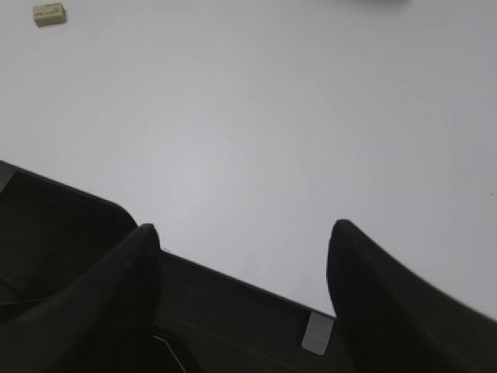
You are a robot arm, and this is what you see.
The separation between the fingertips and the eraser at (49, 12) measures 42.0 centimeters.
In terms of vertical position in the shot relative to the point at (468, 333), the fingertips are further up.
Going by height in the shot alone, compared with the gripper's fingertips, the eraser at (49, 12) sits higher.
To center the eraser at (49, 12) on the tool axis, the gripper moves 20.8 centimeters to the left and 5.8 centimeters up.
